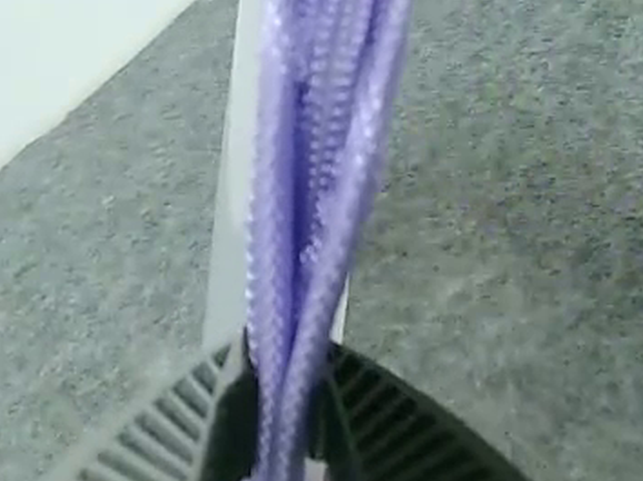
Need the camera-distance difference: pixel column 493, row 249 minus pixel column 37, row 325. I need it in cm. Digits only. -5.8
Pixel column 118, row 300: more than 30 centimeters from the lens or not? Yes
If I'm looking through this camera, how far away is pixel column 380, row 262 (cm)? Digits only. 34.7
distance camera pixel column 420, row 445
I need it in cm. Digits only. 10.6
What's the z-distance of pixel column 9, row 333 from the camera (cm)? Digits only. 39.3
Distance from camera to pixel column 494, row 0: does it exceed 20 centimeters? Yes
